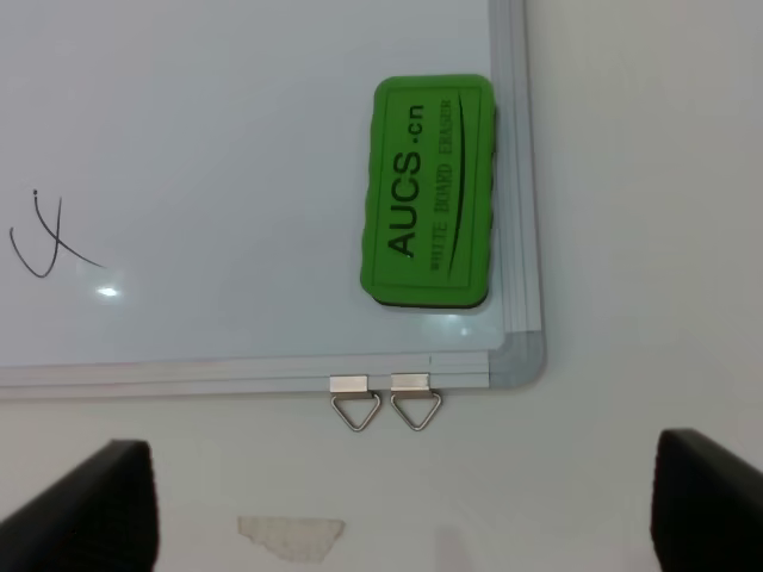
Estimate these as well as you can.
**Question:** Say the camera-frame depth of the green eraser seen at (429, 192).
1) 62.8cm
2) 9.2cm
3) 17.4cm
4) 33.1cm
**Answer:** 4

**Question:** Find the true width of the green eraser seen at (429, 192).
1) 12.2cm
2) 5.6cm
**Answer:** 2

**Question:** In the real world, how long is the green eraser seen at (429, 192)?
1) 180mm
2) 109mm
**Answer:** 2

